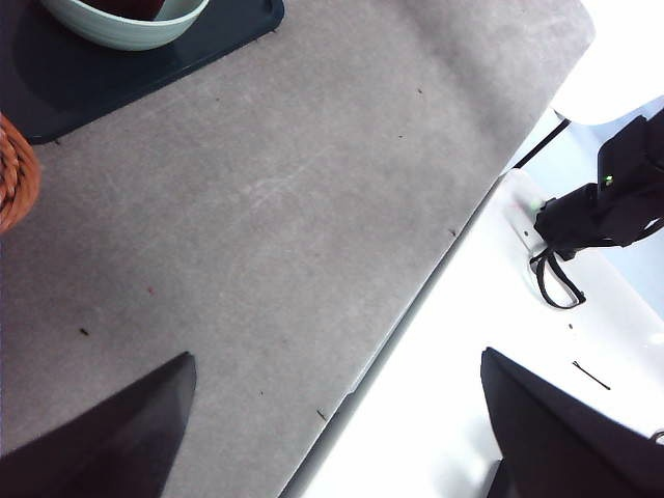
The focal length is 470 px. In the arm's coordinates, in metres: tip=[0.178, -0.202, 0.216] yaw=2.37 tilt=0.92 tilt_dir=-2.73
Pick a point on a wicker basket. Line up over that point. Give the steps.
Wicker basket: pixel (19, 166)
Where the gripper would land: (196, 434)
Offset right in the image ≈ -0.112 m
Offset up in the image ≈ 0.110 m
Image right, in the arm's axes = (cos(yaw), sin(yaw)) = (cos(2.37), sin(2.37)) = (-0.717, 0.697)
Image up, in the arm's axes = (-sin(yaw), cos(yaw)) = (-0.697, -0.717)
Move = offset right × image right + offset up × image up = -0.112 × (-0.717, 0.697) + 0.110 × (-0.697, -0.717) = (0.004, -0.157) m
Target = tip + move = (0.178, -0.202) + (0.004, -0.157) = (0.182, -0.359) m
Distance to move = √(0.004² + (-0.157)²) = 0.157 m
Lined up before the move (within 0.02 m)? 0.157 ≥ 0.02, so no
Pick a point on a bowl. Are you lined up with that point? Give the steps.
Bowl: pixel (114, 31)
Where the gripper would land: (196, 434)
Offset right in the image ≈ -0.092 m
Offset up in the image ≈ 0.223 m
Image right, in the arm's axes = (cos(yaw), sin(yaw)) = (cos(2.37), sin(2.37)) = (-0.717, 0.697)
Image up, in the arm's axes = (-sin(yaw), cos(yaw)) = (-0.697, -0.717)
Move = offset right × image right + offset up × image up = -0.092 × (-0.717, 0.697) + 0.223 × (-0.697, -0.717) = (-0.089, -0.224) m
Target = tip + move = (0.178, -0.202) + (-0.089, -0.224) = (0.089, -0.426) m
Distance to move = √((-0.089)² + (-0.224)²) = 0.241 m
Lined up (within 0.02 m)? 0.241 ≥ 0.02, so no
